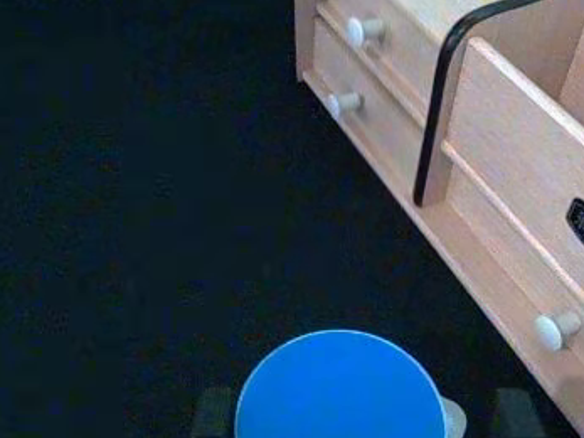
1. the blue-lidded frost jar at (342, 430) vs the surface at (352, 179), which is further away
The surface at (352, 179)
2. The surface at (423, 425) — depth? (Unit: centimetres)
16.6 cm
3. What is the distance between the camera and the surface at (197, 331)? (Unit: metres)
0.253 m
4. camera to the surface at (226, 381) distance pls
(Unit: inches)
9.4 in
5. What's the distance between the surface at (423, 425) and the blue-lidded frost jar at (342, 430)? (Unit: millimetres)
20 mm
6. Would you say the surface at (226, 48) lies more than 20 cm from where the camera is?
Yes
